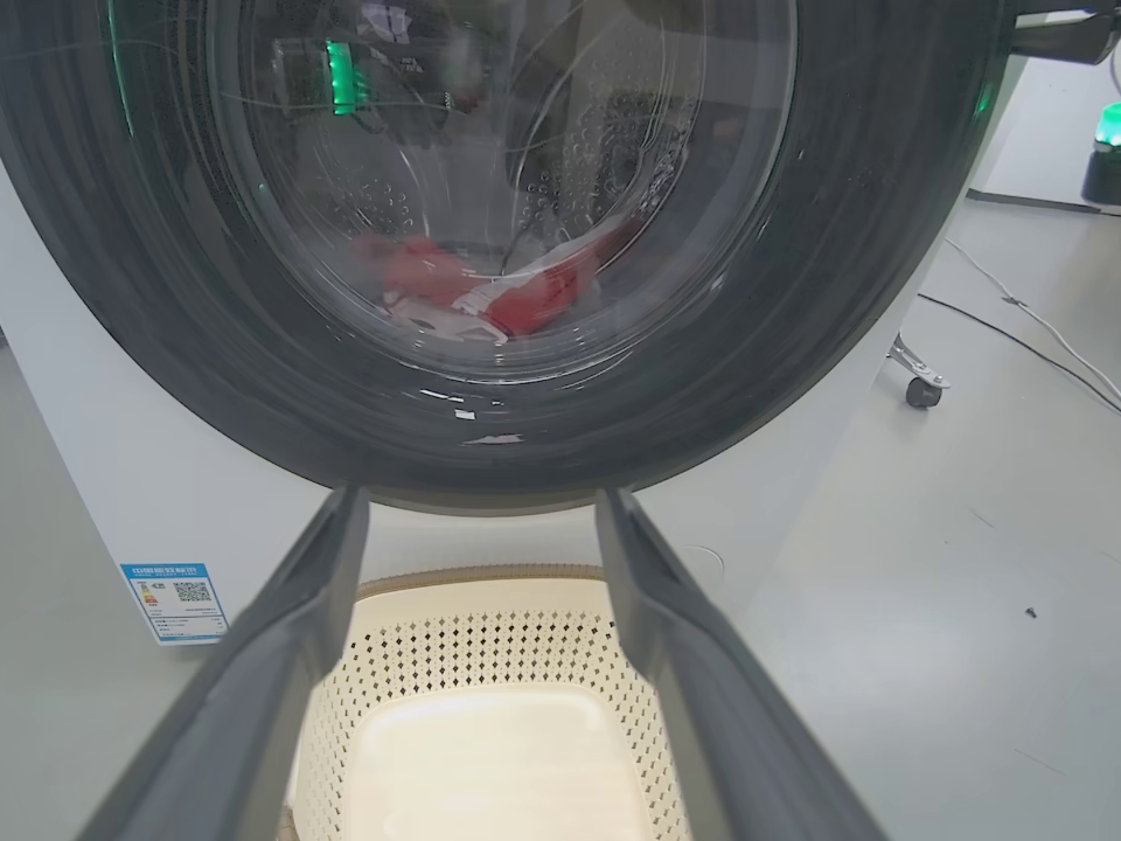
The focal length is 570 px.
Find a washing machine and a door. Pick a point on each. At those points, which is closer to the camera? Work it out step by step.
Washing machine: pixel (130, 467), depth ≈ 35.7 cm
Door: pixel (96, 293), depth ≈ 25.6 cm
Comparison: 25.6 < 35.7
Closer to the camera: door
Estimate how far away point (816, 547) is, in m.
0.65
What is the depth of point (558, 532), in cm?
43.1
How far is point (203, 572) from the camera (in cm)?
41.9
